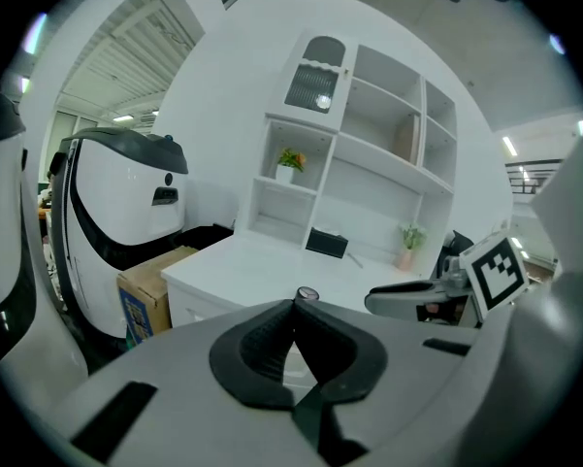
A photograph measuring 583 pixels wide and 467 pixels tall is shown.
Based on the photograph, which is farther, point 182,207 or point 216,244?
point 182,207

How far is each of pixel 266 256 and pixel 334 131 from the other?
1.735 ft

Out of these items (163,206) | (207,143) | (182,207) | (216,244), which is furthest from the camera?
(207,143)

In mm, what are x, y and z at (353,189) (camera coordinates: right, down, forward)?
(349, -246, 764)

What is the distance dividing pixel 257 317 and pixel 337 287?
35.4cm

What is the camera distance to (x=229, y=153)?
762 mm

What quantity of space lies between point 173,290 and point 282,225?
2.032 ft

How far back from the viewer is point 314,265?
50.4 centimetres

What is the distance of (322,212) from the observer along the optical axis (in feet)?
2.607

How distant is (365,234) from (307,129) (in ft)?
2.094

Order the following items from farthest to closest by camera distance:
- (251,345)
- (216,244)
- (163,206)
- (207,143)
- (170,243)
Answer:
(207,143) > (170,243) > (163,206) > (216,244) > (251,345)

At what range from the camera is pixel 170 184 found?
503 mm

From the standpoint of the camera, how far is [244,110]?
0.700m

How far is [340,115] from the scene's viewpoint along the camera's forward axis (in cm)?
45.9

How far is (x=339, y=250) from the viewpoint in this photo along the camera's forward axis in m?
0.680

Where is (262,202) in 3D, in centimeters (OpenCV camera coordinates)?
(-16.1, -17.2, 78.7)

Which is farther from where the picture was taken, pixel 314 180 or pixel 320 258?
pixel 314 180

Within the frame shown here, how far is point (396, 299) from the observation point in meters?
0.133

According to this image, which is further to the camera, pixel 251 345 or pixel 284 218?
pixel 284 218

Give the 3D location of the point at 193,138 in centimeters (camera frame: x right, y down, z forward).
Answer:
(-63.9, -61.7, 74.2)

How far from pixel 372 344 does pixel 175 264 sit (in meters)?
0.353

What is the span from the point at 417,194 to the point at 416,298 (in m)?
0.972

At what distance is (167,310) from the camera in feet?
0.834
